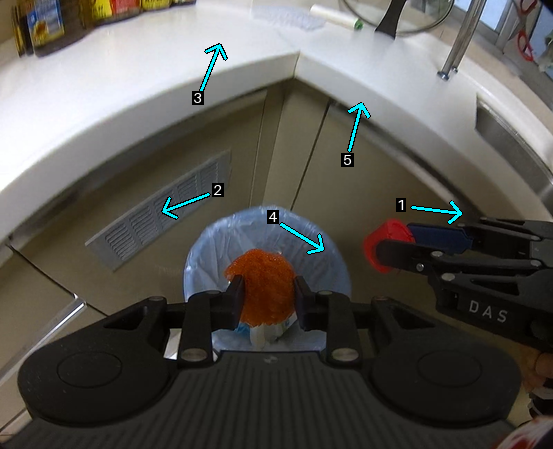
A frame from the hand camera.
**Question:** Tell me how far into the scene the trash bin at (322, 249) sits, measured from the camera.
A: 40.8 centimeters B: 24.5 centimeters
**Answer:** A: 40.8 centimeters

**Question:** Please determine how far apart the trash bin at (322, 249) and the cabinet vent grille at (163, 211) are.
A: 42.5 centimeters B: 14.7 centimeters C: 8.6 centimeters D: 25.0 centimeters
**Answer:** D: 25.0 centimeters

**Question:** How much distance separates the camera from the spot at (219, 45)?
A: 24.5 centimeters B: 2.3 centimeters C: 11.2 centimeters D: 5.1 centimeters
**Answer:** A: 24.5 centimeters

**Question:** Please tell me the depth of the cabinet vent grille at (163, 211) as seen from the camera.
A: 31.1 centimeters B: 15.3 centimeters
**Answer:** A: 31.1 centimeters

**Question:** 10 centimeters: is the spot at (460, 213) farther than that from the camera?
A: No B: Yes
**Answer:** B: Yes

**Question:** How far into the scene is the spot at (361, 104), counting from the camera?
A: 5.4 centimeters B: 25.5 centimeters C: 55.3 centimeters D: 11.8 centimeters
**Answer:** B: 25.5 centimeters

